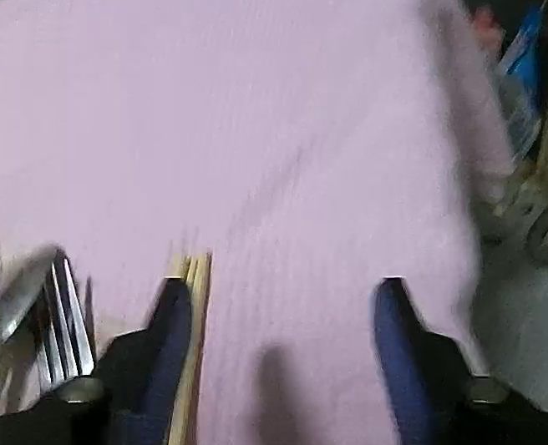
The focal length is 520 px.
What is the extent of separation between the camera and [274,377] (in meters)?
0.16

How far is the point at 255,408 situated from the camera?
0.15 meters

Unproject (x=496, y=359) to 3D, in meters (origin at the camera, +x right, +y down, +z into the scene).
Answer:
(0.387, 0.249, 0.823)

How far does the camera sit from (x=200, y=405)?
0.15 m

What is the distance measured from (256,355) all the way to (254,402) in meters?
0.02

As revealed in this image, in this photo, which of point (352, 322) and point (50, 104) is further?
point (50, 104)

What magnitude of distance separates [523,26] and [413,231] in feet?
3.37

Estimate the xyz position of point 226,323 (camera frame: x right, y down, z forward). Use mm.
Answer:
(-16, 34, 171)

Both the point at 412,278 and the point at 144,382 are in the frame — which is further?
the point at 412,278

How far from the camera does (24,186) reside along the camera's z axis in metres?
0.23

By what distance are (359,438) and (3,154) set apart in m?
0.22

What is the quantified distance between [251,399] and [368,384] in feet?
0.12

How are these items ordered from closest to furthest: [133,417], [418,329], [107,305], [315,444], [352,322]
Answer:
[133,417] < [418,329] < [315,444] < [352,322] < [107,305]

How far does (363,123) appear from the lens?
0.691 feet

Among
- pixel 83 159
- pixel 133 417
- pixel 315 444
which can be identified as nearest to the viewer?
pixel 133 417

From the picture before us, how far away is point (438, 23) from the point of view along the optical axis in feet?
0.87

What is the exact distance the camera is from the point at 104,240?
0.20 m

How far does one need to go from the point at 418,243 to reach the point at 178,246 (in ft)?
0.29

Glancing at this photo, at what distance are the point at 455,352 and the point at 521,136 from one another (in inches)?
38.43

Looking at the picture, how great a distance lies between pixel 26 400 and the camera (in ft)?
0.54

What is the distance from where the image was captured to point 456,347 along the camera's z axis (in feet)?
0.32

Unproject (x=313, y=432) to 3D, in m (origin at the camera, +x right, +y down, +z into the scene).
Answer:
(0.012, 0.063, 0.144)
